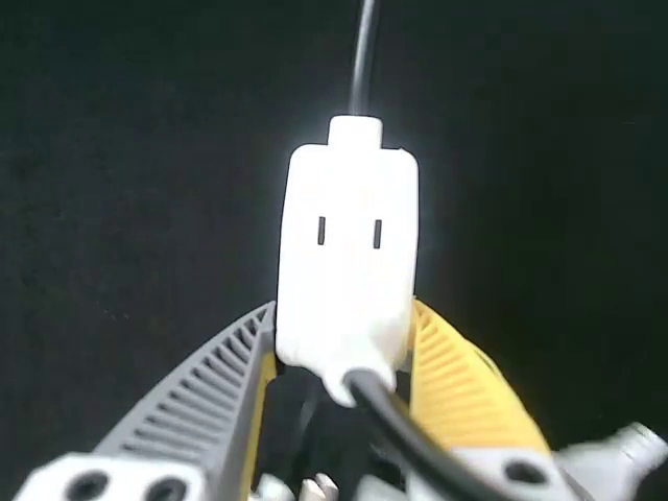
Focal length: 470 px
Question: I'd like the distance from the camera to the spot at (180, 485).
Answer: around 7 cm

Question: I'd like the distance from the camera to the spot at (73, 341).
Answer: around 19 cm

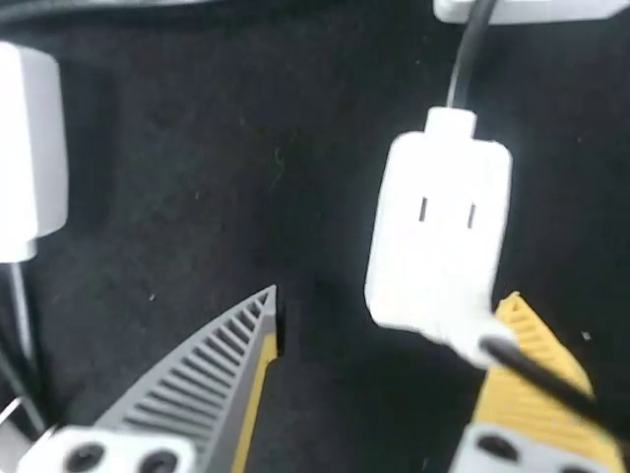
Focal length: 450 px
Question: I'd like the distance from the camera to the spot at (89, 184).
Answer: around 13 cm

Question: I'd like the distance from the camera to the spot at (212, 280).
Answer: around 14 cm

